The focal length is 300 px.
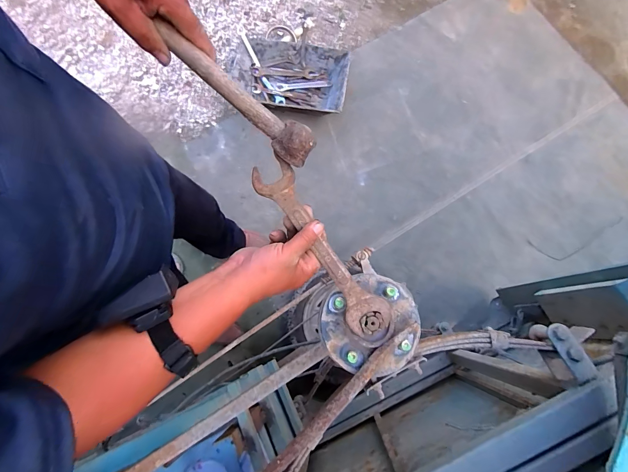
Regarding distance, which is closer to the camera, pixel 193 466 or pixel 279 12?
pixel 193 466

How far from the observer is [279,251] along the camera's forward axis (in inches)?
13.64

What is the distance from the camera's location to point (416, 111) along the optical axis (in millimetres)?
1368

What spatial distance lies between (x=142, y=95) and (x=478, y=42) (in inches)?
60.98

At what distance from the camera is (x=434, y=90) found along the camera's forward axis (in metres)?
1.367

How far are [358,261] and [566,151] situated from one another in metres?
1.305

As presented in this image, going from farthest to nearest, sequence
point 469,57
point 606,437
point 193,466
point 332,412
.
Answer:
1. point 469,57
2. point 193,466
3. point 606,437
4. point 332,412

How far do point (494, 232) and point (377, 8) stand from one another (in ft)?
3.880

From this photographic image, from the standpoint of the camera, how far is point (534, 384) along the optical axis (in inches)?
22.57

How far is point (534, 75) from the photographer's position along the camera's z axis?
4.442ft

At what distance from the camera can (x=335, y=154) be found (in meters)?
1.337

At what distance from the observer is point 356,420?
95.4 centimetres

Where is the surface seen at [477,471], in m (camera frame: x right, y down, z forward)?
(0.231, 0.332, 0.432)

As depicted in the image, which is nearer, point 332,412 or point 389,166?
point 332,412

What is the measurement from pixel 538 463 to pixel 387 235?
886 millimetres

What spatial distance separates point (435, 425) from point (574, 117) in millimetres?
1390

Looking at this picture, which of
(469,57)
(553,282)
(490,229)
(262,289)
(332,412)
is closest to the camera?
(262,289)

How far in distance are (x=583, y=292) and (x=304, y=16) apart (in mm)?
1551

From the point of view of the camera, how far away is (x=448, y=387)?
36.88 inches

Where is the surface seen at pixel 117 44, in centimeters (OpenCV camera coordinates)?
(-93.7, -91.5, 145.0)

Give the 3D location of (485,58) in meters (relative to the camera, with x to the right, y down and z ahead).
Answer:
(0.771, -0.802, 1.378)

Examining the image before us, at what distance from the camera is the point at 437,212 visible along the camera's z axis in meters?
1.269
